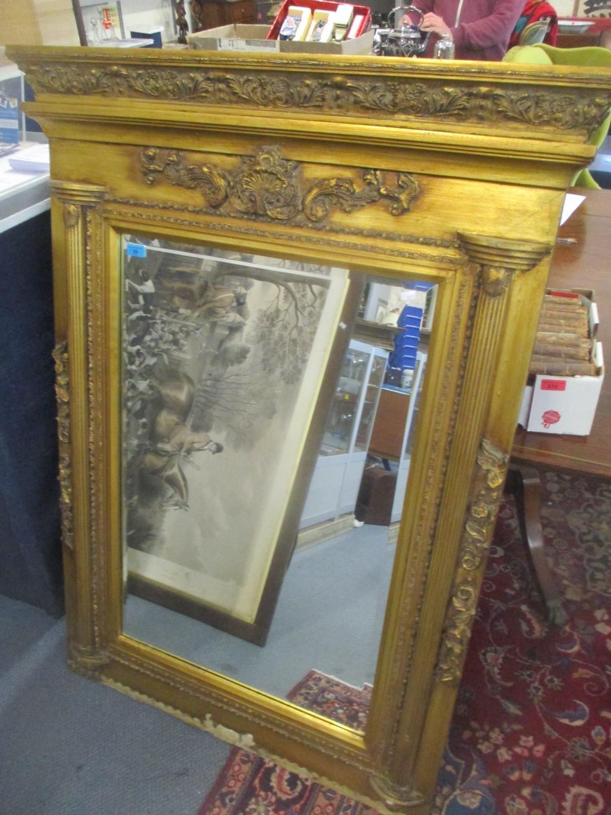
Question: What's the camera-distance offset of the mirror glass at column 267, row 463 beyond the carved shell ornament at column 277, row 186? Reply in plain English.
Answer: The additional distance from the camera to the mirror glass at column 267, row 463, beyond the carved shell ornament at column 277, row 186, is 30 cm.

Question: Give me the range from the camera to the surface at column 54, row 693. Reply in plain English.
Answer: In camera coordinates, the surface at column 54, row 693 has a depth of 222 cm.

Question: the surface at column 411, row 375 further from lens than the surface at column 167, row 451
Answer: No

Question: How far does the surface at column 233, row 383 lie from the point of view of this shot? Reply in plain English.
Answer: Looking through the camera, the surface at column 233, row 383 is about 192 cm away.

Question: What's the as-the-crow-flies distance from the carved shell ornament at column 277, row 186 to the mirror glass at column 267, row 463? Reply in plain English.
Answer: The actual distance between the carved shell ornament at column 277, row 186 and the mirror glass at column 267, row 463 is close to 62 cm.

